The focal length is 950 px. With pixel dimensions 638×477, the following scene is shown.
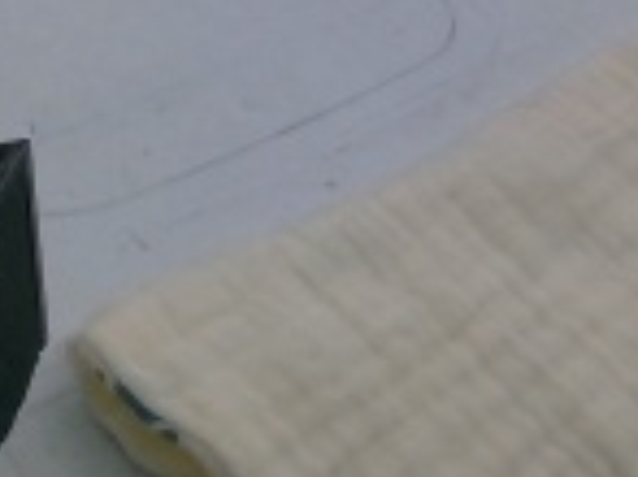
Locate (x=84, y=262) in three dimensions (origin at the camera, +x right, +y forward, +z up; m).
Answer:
(-0.045, 0.182, -0.004)

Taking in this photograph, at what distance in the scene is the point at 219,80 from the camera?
224 mm

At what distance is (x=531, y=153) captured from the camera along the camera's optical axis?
22.2cm

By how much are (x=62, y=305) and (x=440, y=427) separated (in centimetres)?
7.2

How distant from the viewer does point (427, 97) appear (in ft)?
0.762

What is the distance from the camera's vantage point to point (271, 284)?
179mm

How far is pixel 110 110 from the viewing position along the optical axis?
0.211 m

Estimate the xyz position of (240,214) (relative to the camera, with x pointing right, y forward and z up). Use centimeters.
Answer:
(-1.6, 19.7, 0.5)

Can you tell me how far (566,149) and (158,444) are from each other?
12.5cm

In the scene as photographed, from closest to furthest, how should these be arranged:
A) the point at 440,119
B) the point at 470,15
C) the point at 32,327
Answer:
the point at 32,327
the point at 440,119
the point at 470,15

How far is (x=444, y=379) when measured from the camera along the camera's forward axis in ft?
0.585

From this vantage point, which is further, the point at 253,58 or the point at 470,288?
the point at 253,58

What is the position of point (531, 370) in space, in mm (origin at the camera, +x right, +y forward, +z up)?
(40, 183, -25)

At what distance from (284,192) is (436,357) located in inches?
1.93

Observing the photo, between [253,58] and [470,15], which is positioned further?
[470,15]

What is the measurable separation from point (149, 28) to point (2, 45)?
1.42 inches

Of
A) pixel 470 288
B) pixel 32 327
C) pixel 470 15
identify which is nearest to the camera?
pixel 32 327

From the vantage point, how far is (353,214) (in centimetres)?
20.0

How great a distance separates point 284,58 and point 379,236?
0.061 metres

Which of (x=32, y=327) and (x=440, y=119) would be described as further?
(x=440, y=119)

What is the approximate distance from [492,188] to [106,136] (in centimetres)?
8.6

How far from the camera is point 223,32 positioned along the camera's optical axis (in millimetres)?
236

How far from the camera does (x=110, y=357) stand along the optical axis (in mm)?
150
